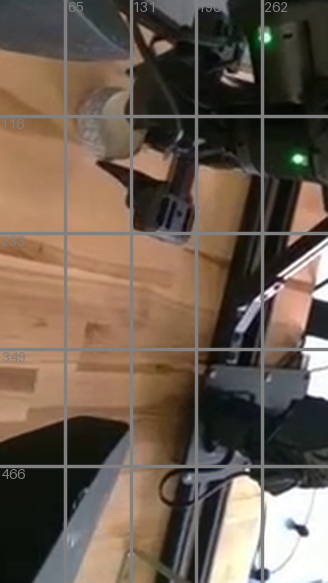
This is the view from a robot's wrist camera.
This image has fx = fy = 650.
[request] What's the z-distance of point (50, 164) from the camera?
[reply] 53.7 cm
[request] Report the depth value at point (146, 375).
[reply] 67.3 cm
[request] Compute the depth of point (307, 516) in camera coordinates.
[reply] 286.5 cm
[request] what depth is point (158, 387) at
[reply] 68.9 cm
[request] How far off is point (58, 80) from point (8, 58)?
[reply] 4.8 cm
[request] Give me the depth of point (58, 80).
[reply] 52.1 cm
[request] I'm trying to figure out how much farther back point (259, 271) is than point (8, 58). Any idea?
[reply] 22.7 cm
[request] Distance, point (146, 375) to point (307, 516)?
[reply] 243.7 cm
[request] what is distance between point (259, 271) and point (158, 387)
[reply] 16.4 cm
